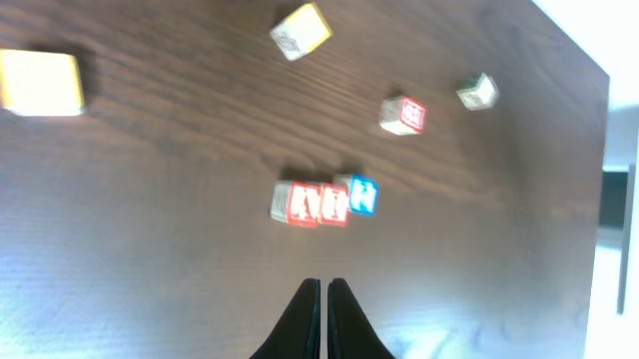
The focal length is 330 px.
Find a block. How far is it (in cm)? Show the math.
Position in the image: (38, 74)
Edge pixels: (42, 52), (42, 115)
Span in pixels = 115 - 52 = 63 px
Real span ~ 3.3 cm
Depth = focal length * real span / span in pixels = 330 * 3.3 / 63 = 17.3 cm
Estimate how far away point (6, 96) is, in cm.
16.5
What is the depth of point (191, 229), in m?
0.246
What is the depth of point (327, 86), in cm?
30.9
